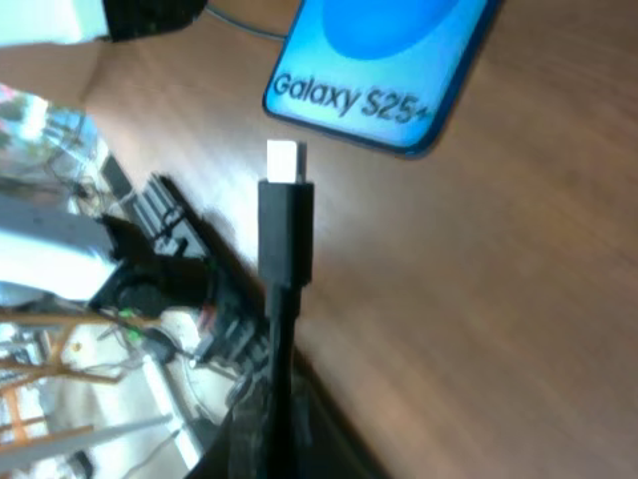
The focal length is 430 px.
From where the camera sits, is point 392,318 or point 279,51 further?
point 279,51

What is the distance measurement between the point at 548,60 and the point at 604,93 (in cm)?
4.8

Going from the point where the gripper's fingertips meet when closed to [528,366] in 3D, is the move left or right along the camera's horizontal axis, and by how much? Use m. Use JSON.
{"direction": "right", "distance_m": 0.160}

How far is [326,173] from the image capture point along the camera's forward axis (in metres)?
0.447

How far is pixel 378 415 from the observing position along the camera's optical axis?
0.394 metres

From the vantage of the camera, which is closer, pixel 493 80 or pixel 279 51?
pixel 493 80

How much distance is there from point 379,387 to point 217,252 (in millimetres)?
260

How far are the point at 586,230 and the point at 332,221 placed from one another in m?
0.213

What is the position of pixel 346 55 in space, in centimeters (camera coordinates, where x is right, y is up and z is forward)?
(2.7, 18.7, 44.0)

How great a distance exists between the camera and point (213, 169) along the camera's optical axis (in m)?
0.555

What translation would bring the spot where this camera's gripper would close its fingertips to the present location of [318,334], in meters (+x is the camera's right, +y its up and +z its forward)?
(0.006, -0.062, 0.344)

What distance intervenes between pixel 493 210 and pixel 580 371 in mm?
127

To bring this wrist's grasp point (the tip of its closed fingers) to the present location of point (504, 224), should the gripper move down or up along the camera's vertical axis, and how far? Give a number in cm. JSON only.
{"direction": "up", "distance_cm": 4.6}

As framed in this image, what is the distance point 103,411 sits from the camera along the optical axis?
2291 mm

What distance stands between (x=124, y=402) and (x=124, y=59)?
1982 millimetres

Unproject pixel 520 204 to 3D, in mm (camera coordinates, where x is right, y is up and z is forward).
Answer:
(152, 27, 339)

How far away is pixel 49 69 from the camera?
763mm

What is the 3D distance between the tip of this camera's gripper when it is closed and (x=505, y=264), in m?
0.290

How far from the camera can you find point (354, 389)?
409mm

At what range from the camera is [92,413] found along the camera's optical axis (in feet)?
7.737

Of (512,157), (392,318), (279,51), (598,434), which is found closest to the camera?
(598,434)

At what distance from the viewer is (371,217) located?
412mm

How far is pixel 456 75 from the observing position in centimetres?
37.3

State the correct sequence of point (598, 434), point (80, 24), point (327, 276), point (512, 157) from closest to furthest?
point (80, 24) < point (598, 434) < point (512, 157) < point (327, 276)

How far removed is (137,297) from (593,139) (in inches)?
15.69

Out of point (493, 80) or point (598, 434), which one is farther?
point (493, 80)

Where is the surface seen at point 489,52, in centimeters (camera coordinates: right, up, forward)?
(13.8, 15.2, 36.1)
